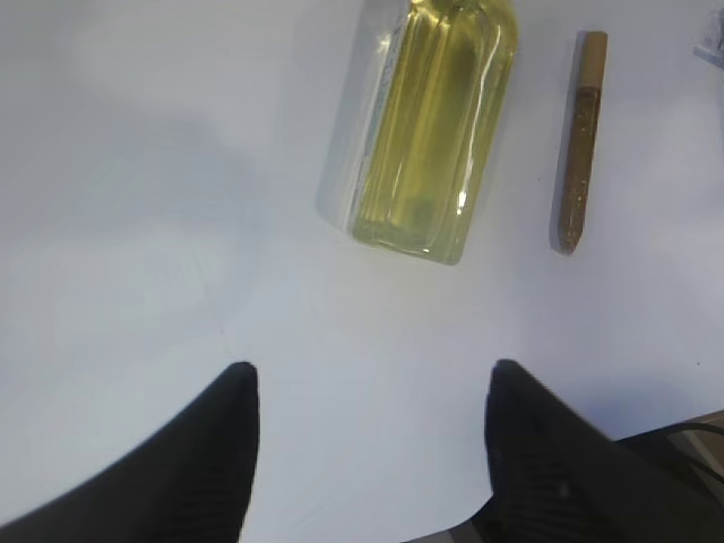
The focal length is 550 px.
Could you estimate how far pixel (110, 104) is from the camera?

31.5 centimetres

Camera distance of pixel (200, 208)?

32.3 centimetres

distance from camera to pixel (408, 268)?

33.5 centimetres

